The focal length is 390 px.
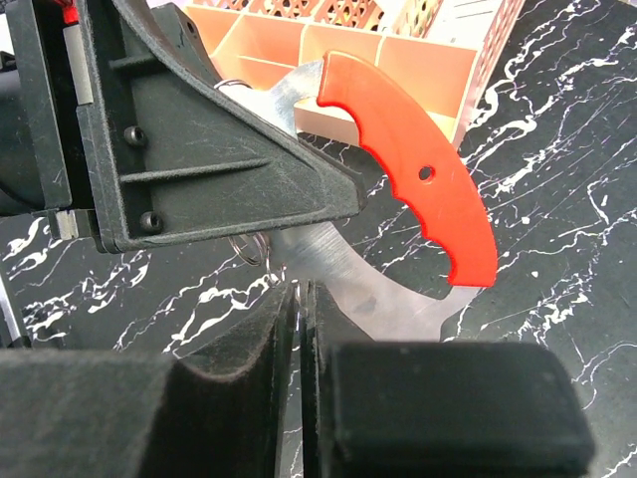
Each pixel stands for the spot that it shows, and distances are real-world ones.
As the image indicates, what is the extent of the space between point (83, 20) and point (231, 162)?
6.1cm

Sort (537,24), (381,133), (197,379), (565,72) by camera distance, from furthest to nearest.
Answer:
(537,24), (565,72), (381,133), (197,379)

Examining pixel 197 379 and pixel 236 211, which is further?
pixel 236 211

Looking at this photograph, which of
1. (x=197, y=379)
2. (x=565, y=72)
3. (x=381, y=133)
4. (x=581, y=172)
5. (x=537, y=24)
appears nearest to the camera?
(x=197, y=379)

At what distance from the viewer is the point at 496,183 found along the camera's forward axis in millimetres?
356

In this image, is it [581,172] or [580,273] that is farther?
[581,172]

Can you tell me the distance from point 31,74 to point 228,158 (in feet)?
0.216

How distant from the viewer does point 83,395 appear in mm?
31

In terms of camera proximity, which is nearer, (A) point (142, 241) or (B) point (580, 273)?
(A) point (142, 241)

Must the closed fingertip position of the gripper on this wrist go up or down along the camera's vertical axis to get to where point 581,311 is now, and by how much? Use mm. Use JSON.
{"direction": "down", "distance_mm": 36}

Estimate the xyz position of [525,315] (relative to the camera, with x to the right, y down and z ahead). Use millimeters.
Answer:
(163, 57, 307)

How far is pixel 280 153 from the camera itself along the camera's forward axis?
0.135 meters

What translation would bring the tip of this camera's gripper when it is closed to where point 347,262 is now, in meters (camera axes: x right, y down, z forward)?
(0.020, -0.008, 0.016)

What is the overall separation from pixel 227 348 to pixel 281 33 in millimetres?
389

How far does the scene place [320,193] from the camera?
0.136 metres

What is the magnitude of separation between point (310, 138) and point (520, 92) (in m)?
0.217

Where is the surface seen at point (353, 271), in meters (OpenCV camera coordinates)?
(0.015, 0.012, 0.167)

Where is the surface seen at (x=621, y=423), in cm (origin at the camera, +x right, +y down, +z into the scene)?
(2.3, 1.4, 3.0)

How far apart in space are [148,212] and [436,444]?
0.421 ft

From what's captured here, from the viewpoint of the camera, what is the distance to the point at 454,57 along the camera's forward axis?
32.2cm

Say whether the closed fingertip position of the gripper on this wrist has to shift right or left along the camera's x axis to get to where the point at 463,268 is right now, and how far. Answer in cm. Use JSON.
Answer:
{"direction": "right", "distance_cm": 7.0}

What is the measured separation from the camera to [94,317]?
406mm

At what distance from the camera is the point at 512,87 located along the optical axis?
1.286 feet

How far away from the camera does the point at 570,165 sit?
13.59 inches

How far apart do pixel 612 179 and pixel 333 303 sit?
0.335m

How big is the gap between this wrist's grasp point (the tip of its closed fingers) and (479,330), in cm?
21.7

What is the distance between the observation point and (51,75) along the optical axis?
12.3 cm
